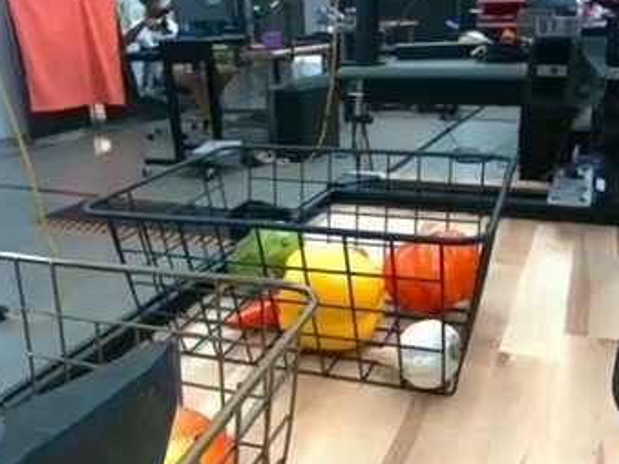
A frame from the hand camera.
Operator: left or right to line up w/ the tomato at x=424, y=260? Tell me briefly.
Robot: The tomato at x=424, y=260 is positioned to the gripper's right.
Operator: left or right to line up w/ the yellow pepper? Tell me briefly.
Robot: The yellow pepper is positioned to the gripper's left.
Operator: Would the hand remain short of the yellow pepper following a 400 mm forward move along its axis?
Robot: No.
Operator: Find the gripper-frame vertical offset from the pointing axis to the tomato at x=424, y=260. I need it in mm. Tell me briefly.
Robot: Move the gripper 105 mm down.
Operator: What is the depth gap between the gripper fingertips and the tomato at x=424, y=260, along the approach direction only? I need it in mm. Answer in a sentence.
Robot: The remaining forward travel before the fingers are even with the tomato at x=424, y=260 is 353 mm.
